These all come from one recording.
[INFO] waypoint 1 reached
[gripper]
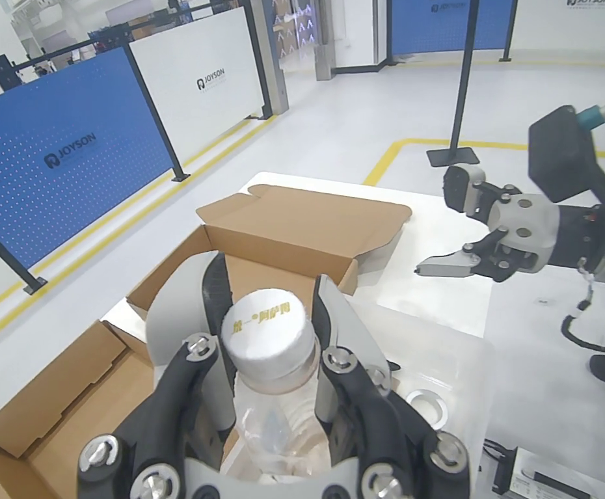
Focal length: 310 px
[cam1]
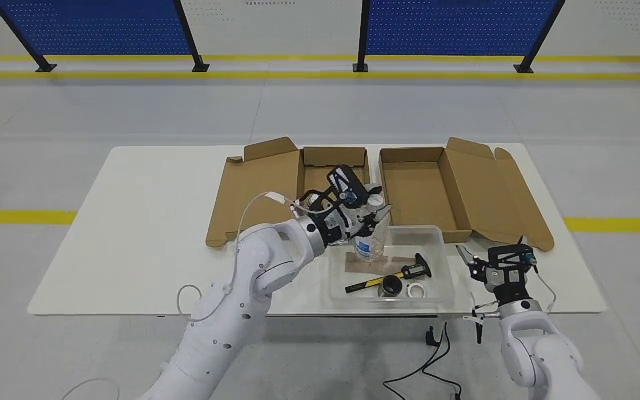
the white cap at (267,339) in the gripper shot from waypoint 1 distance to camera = 105 millimetres
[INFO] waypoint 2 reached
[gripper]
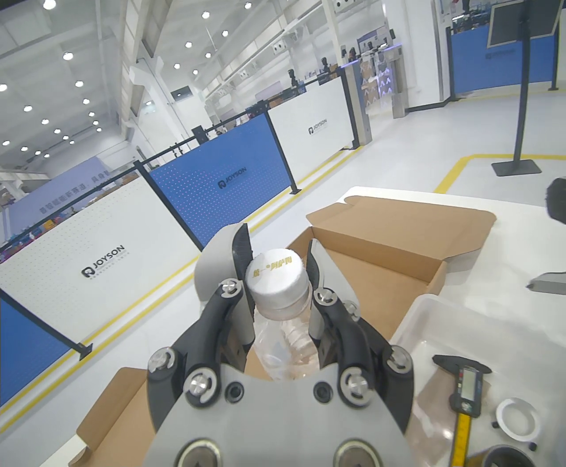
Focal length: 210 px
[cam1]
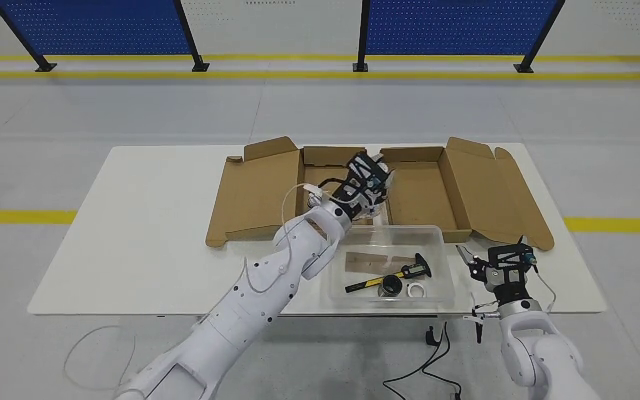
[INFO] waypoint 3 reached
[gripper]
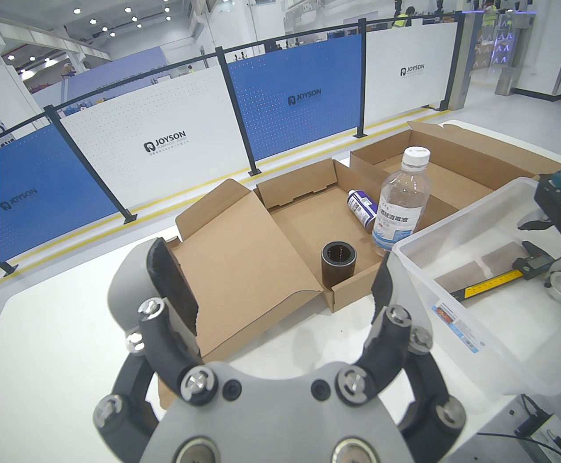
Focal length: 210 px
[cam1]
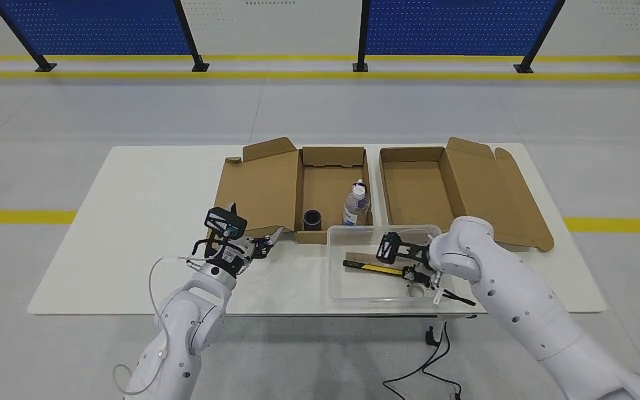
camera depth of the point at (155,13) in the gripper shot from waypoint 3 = 2608 millimetres
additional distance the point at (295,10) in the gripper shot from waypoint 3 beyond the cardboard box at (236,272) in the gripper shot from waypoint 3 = 2093 millimetres
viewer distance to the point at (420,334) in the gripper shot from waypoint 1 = 378 millimetres
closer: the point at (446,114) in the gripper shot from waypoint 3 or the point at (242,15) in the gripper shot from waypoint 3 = The point at (242,15) in the gripper shot from waypoint 3
